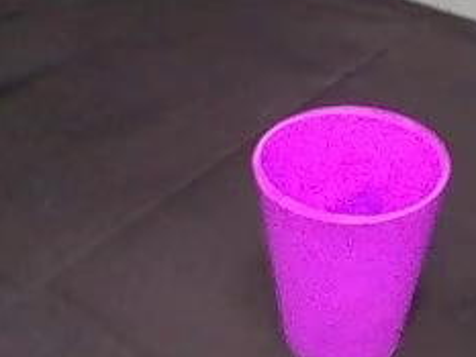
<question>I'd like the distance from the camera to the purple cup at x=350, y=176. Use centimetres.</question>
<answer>30.3 centimetres</answer>
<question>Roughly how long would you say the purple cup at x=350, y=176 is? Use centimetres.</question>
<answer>9.4 centimetres</answer>
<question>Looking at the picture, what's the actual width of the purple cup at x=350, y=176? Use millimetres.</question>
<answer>55 millimetres</answer>
